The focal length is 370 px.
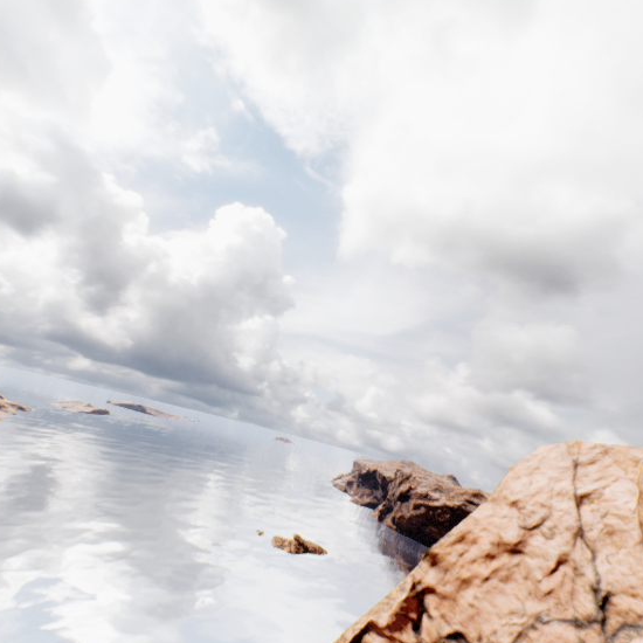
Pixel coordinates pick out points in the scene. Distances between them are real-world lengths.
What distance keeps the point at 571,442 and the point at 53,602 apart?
5821 cm

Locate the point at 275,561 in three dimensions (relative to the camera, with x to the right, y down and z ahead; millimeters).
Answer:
(-7669, 38488, 59476)

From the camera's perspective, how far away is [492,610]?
37627 mm

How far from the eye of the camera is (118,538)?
52765mm

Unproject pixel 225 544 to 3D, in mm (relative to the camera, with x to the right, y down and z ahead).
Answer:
(-16248, 36931, 61103)

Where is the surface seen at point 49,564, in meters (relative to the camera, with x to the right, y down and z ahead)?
(-31.54, 28.04, 41.49)

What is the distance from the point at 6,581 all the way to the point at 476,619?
4774 cm

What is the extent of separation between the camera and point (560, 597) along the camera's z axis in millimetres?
34045

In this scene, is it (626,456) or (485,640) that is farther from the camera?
(626,456)

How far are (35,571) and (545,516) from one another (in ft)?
181

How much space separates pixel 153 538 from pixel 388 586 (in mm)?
38447

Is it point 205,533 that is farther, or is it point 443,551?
point 205,533

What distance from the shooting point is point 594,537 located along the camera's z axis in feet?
116

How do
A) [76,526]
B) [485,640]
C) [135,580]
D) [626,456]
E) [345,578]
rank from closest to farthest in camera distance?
[485,640]
[626,456]
[135,580]
[76,526]
[345,578]

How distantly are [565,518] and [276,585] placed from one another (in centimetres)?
3727

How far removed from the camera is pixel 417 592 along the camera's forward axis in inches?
1724

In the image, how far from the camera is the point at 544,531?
39.5 meters

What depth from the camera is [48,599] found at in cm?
3551

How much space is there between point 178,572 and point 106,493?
32196 mm

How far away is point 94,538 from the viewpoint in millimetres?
50786

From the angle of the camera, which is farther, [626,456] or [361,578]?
[361,578]

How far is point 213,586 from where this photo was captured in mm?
46620

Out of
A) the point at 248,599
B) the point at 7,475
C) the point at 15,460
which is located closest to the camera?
the point at 248,599
